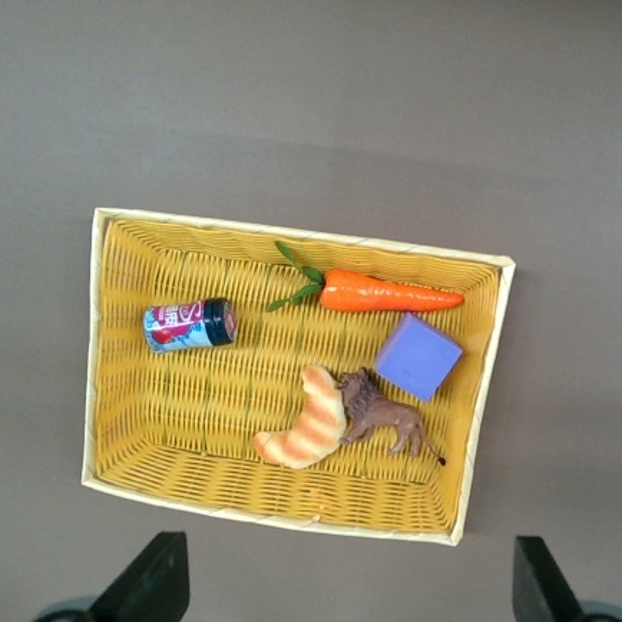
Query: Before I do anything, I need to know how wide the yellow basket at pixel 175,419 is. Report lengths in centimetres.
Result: 38.3 cm.
